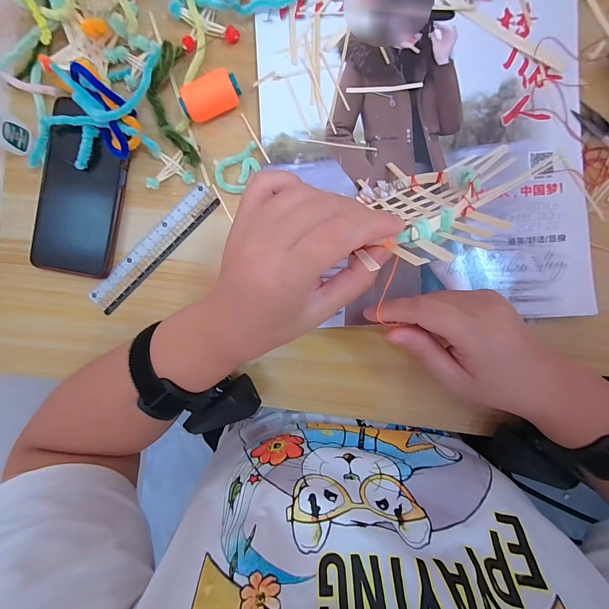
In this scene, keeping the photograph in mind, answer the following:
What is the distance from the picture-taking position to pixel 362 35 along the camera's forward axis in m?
0.30

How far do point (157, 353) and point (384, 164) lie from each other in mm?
255

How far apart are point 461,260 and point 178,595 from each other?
319mm

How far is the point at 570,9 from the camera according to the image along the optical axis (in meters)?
0.28

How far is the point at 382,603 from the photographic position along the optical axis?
17.5 centimetres

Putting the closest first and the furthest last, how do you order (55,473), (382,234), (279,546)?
1. (382,234)
2. (279,546)
3. (55,473)

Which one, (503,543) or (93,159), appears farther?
(93,159)

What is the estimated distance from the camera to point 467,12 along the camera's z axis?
0.29 meters

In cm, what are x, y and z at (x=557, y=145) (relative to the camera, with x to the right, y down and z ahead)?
(22.7, -14.3, 28.8)

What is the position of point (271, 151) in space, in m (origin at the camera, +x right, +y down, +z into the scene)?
(-0.031, -0.144, 0.301)

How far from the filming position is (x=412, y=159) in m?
0.30

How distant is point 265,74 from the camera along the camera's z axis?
0.30m

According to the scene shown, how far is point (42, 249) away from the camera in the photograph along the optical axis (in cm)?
31.5

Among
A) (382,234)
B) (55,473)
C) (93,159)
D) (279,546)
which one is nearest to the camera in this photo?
(382,234)

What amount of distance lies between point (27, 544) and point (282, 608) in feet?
0.51

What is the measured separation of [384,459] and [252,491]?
4.06 inches

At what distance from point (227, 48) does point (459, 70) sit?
0.22 meters

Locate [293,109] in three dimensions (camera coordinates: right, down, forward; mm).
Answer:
(-11, -183, 301)

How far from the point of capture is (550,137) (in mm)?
288

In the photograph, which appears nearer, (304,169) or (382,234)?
(382,234)

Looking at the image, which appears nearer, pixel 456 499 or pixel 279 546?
pixel 279 546

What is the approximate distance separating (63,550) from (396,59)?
0.45 meters

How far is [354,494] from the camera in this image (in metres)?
0.22
